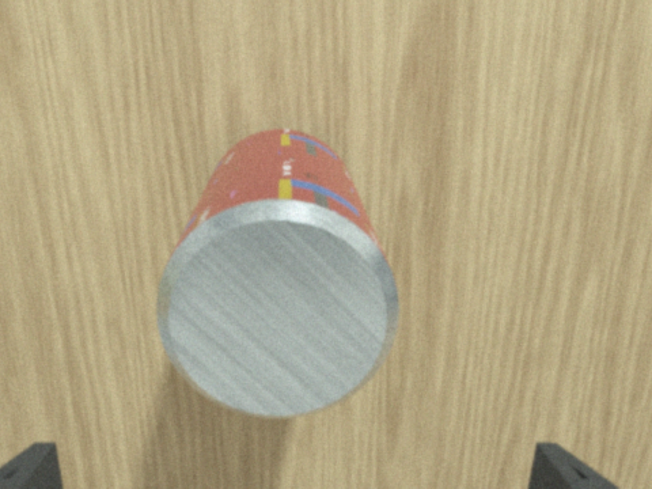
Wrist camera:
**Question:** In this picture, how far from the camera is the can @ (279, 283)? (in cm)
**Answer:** 15.3 cm

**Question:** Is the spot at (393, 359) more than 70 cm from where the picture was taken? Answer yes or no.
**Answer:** no

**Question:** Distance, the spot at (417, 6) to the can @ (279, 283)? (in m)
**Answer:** 0.152 m

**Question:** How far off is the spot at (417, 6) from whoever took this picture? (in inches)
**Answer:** 9.7 in

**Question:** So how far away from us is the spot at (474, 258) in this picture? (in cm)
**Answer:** 28.8 cm

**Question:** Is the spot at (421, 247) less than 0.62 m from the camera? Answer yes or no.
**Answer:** yes

